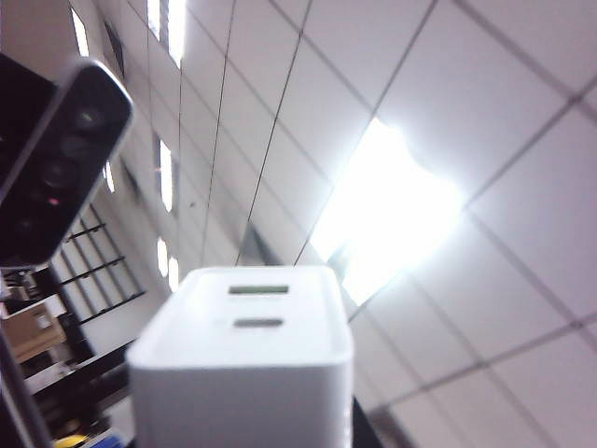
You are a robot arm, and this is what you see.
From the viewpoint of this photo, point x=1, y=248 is 13.1 centimeters away.
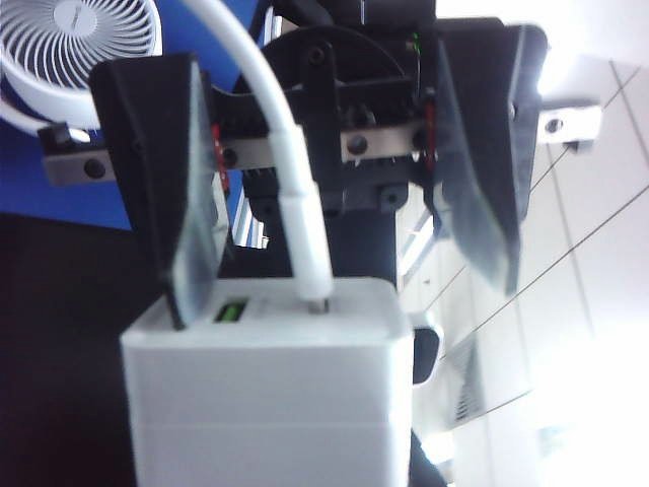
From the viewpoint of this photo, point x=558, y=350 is 304.3 centimeters away.
